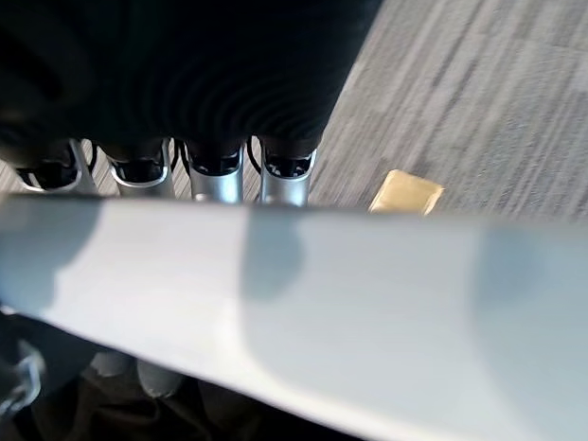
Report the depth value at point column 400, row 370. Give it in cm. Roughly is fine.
7 centimeters
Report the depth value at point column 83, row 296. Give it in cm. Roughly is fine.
8 centimeters
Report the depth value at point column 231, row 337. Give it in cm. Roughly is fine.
7 centimeters
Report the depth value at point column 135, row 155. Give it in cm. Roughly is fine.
9 centimeters
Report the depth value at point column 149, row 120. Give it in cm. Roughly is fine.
6 centimeters
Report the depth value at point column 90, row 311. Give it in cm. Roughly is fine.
8 centimeters
